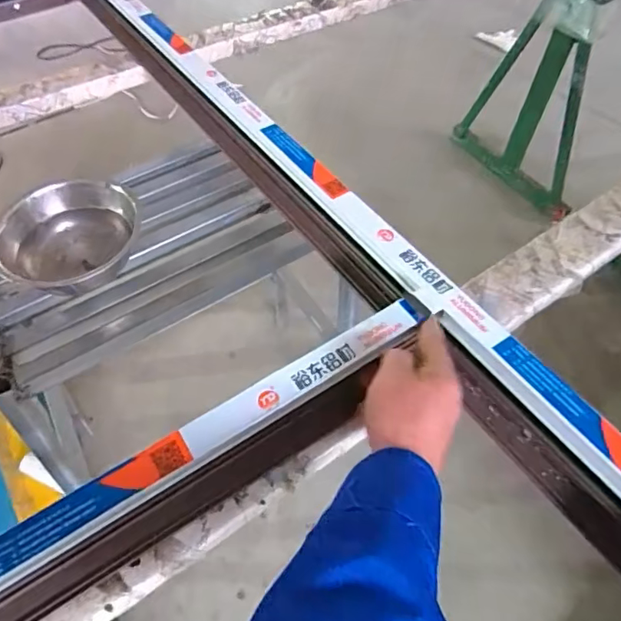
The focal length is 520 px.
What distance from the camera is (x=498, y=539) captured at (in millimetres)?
1216

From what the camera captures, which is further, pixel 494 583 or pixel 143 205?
pixel 494 583

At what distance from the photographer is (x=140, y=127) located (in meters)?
2.05

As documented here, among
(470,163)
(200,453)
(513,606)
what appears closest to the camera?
(200,453)

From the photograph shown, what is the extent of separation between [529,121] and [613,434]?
160.4 centimetres

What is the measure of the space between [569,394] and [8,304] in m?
0.67

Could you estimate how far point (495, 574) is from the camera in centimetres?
118.3

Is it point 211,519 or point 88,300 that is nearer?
point 211,519

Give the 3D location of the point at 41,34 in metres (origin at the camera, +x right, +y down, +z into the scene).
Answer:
(-1.253, -1.289, 2.261)

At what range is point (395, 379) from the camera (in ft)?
1.31

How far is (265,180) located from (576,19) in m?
1.24

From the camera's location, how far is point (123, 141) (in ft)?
6.71

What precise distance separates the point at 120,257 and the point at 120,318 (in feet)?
0.26

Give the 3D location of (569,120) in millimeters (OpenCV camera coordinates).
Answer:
(763, -567, 1571)

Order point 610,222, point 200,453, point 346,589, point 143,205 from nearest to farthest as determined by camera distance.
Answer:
1. point 346,589
2. point 200,453
3. point 610,222
4. point 143,205

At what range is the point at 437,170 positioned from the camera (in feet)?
6.58

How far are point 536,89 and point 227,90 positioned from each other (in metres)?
1.36

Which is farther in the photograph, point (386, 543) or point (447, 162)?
point (447, 162)

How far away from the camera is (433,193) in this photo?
1986mm

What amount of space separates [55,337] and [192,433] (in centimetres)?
35.3

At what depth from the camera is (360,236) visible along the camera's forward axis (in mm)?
550

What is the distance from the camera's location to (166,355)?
1.42 m

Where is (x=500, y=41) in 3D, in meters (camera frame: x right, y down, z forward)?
(0.883, -1.256, 2.426)
